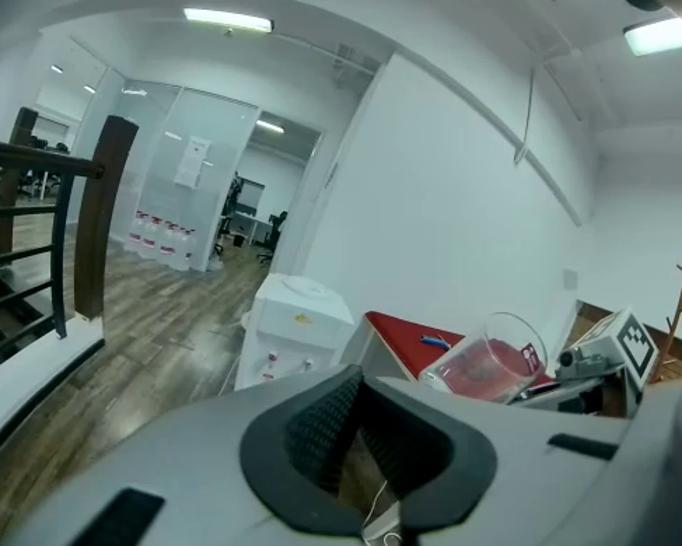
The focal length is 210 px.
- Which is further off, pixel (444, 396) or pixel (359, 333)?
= pixel (359, 333)
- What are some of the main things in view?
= water dispenser, water bottles, clear container, dark railing, red-topped table, glass partition
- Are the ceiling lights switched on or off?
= switched on
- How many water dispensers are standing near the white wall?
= one
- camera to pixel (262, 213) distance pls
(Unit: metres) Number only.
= 4.50
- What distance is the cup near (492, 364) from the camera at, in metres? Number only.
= 0.13
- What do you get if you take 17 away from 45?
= Taking 17 away from 45 leaves 28.
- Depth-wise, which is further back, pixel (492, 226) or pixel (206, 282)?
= pixel (206, 282)
